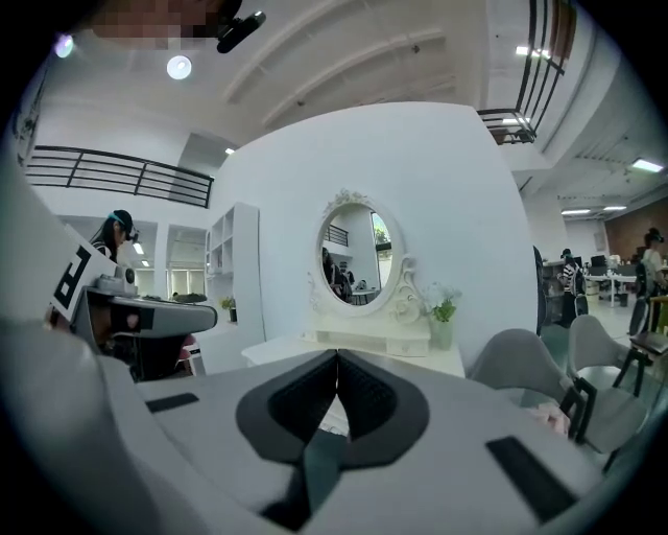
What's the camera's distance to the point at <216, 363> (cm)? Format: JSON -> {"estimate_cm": 93.2}
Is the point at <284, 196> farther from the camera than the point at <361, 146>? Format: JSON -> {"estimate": true}
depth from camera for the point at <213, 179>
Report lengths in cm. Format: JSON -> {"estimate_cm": 227.5}
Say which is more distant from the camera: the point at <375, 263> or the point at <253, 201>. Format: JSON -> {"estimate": "point at <253, 201>"}
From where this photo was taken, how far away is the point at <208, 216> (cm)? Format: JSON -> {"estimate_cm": 214.6}
